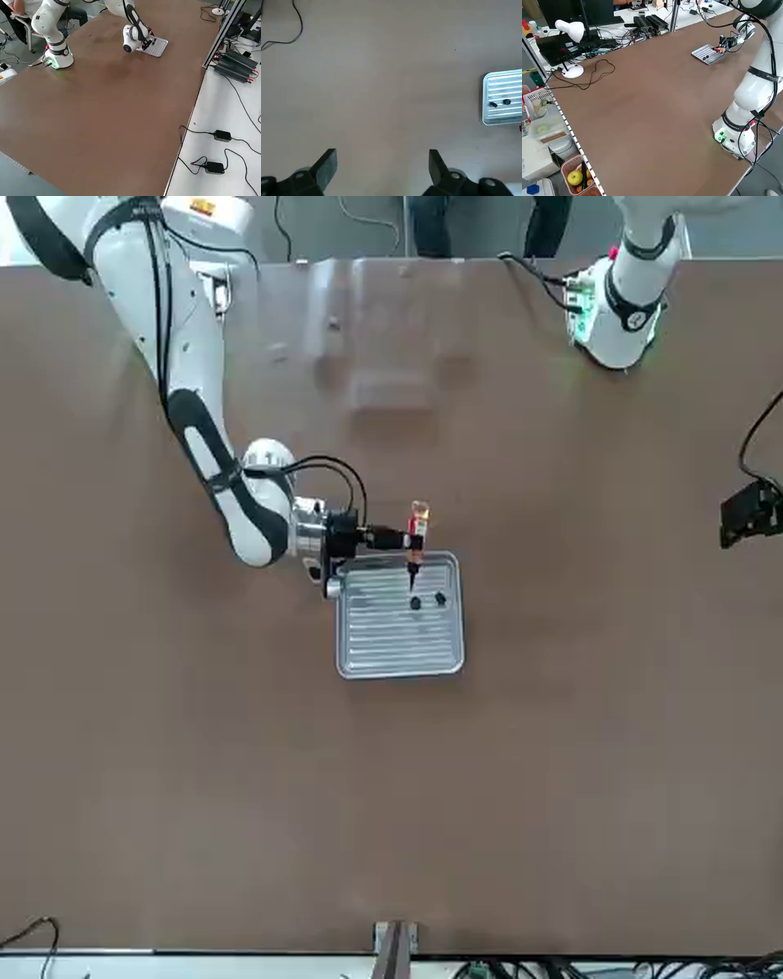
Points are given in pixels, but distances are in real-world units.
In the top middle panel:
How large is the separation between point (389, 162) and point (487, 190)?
602 millimetres

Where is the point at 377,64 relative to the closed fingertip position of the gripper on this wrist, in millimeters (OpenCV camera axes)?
(-42, -175, 399)

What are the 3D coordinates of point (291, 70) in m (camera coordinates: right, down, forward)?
(-0.360, -0.107, 0.561)

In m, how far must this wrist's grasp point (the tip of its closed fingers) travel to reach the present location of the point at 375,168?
0.549

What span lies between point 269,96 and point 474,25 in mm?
770

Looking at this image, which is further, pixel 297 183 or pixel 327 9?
pixel 327 9

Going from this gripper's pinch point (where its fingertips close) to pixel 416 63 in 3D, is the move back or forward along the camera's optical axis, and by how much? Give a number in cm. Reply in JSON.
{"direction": "forward", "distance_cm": 39.7}

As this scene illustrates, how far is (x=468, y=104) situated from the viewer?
58.6 cm

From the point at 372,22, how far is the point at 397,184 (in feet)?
2.100

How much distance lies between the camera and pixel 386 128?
0.610 m

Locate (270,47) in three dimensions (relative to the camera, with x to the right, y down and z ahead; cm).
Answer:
(-42.2, -18.4, 54.3)

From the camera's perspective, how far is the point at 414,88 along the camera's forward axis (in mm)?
573

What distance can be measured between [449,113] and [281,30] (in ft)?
2.167

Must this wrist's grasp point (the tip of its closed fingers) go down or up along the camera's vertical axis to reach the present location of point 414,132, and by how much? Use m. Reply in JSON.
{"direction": "down", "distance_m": 0.074}

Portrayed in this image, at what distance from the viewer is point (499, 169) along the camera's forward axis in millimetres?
650

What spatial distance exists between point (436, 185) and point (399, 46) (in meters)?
0.512

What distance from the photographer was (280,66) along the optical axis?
55.8cm

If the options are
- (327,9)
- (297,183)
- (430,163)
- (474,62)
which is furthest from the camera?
(474,62)

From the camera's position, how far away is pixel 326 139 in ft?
2.043

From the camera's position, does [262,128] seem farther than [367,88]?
Yes

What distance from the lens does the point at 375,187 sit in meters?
0.674

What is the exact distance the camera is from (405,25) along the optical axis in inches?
20.66

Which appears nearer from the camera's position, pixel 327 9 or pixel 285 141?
pixel 327 9

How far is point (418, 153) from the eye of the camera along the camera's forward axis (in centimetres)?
63.5

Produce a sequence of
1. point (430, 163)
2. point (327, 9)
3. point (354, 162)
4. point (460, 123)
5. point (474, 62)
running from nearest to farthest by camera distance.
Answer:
point (430, 163) → point (327, 9) → point (474, 62) → point (460, 123) → point (354, 162)

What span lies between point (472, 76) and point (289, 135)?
28.70 inches

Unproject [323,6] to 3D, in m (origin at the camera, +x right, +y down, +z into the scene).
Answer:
(-0.223, -0.305, 0.513)
